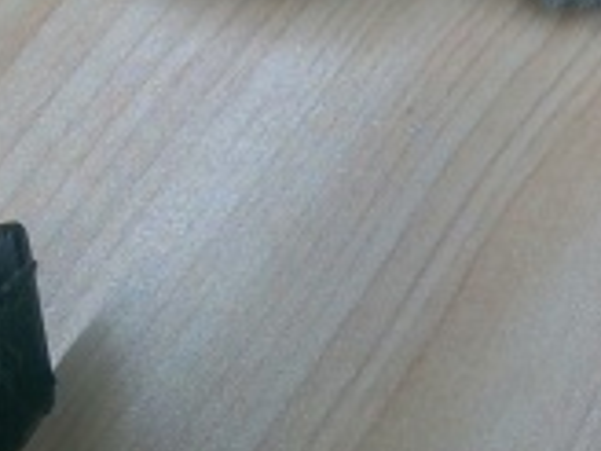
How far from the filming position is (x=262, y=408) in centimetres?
9.5

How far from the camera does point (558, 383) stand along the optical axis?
0.093 m

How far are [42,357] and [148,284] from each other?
0.065 ft

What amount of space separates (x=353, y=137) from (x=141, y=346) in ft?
0.130

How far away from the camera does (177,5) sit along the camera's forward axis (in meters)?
0.123

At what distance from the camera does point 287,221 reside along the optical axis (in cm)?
10.6

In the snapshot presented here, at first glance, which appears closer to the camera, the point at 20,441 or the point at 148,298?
the point at 20,441

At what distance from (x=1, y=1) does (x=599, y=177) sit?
3.58 inches

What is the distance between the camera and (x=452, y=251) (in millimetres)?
102

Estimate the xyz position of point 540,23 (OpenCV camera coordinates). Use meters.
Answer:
(0.036, -0.030, 0.117)

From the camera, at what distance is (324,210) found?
0.347 ft

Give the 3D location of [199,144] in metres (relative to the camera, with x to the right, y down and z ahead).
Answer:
(-0.013, -0.011, 0.112)

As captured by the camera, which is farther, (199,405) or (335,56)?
(335,56)

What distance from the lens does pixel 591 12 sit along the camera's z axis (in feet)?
0.383

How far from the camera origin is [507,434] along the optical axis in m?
0.091

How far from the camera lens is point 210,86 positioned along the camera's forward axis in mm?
116

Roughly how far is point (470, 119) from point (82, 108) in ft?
0.178

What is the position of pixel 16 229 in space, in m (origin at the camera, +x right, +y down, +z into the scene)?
(-0.028, 0.001, 0.084)

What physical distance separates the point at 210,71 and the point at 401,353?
5.0 cm
